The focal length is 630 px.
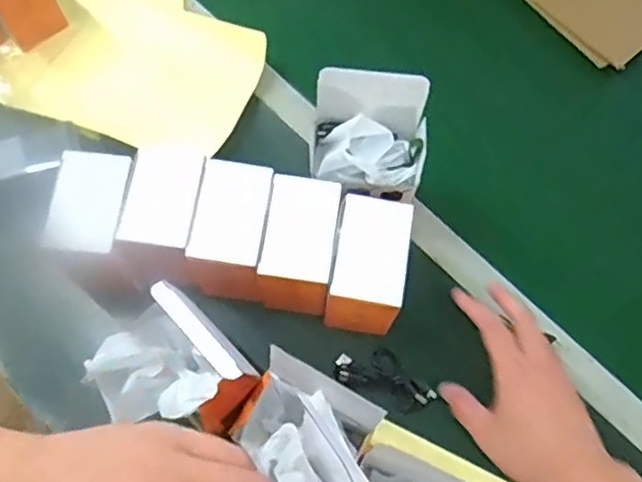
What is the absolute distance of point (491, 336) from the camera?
0.498 m

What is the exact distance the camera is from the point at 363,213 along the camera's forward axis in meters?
0.575

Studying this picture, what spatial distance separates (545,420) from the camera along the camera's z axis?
0.466 m

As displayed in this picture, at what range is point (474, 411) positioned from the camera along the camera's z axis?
1.612 feet

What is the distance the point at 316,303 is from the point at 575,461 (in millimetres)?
261

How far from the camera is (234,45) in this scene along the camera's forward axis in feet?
2.378

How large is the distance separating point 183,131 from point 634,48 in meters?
0.545

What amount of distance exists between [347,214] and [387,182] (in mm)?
49

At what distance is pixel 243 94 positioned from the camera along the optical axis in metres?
0.728

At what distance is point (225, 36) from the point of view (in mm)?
723

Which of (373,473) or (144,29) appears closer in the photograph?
(373,473)

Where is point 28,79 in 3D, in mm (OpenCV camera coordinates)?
(-332, -183, 718)

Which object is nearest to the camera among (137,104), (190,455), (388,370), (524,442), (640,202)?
(190,455)

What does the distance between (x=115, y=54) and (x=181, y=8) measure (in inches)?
3.81

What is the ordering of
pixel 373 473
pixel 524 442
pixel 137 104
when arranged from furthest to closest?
pixel 137 104
pixel 373 473
pixel 524 442

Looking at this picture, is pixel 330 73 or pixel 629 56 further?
pixel 629 56

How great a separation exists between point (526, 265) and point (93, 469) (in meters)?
0.833

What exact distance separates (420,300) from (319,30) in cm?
81.5

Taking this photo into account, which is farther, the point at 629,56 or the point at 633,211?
the point at 633,211

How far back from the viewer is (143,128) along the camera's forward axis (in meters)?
0.724

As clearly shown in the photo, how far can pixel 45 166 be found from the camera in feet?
2.143

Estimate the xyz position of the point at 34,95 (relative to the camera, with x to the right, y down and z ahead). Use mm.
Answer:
(-324, -164, 714)

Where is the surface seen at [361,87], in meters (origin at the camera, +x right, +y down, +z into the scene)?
(0.036, -0.135, 0.559)
